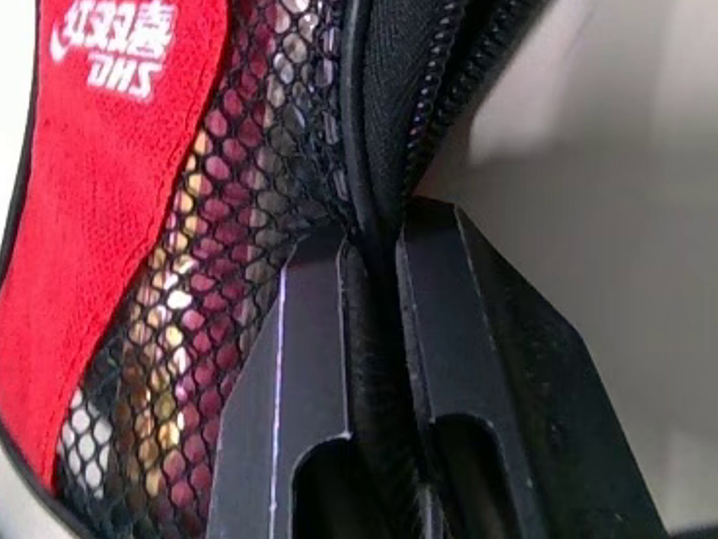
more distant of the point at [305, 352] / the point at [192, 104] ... The point at [192, 104]
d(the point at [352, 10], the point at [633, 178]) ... 3.7 cm
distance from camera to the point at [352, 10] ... 8.7 cm
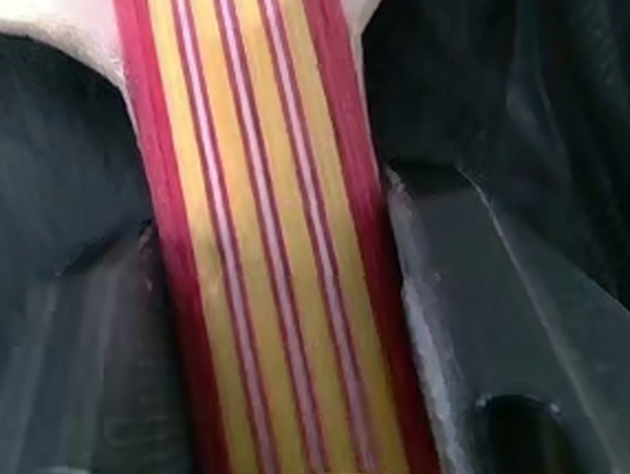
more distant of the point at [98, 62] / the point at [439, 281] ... The point at [98, 62]
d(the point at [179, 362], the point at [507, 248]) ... 3.4 cm
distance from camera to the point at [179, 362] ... 8.7 cm
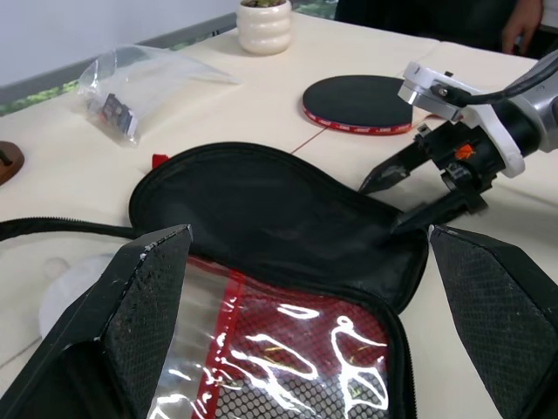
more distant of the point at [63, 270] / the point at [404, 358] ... The point at [63, 270]
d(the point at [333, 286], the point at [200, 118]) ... 30.8 cm
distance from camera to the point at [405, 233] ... 28.8 cm
